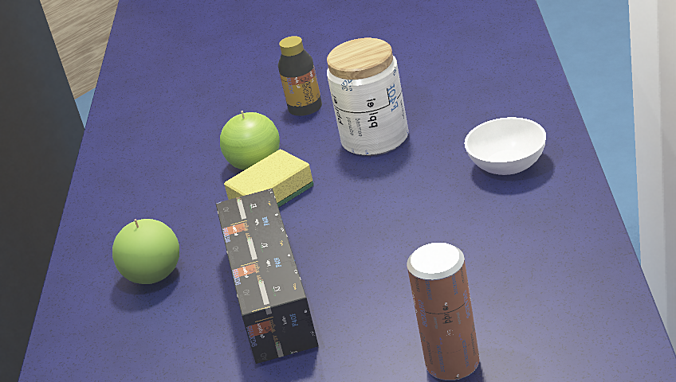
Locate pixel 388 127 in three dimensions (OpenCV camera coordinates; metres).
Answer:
(0.062, -0.078, 1.497)

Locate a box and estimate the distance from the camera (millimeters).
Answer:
(265, 277), 1245 millimeters

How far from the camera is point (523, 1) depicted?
179.0cm

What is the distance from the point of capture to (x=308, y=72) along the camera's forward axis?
5.255 ft

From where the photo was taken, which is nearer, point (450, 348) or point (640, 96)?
point (450, 348)

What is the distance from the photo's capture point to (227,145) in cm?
150.7

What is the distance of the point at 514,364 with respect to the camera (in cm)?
117.3

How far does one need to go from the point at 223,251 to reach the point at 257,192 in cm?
8.7

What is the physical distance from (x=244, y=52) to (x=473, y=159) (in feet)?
1.718

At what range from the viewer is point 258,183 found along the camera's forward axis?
1.454 m

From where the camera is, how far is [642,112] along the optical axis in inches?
86.78

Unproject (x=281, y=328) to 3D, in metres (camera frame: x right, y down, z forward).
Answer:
(-0.057, 0.138, 1.221)

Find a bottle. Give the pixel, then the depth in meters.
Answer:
(298, 78), 1.600 meters

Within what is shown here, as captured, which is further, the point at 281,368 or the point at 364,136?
the point at 364,136

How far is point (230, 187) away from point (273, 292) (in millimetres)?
268

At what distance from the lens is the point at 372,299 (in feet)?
4.235

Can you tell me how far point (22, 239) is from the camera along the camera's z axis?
182.5 centimetres

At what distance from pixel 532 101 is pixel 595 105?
1.790 m

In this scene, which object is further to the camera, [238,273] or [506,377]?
[238,273]
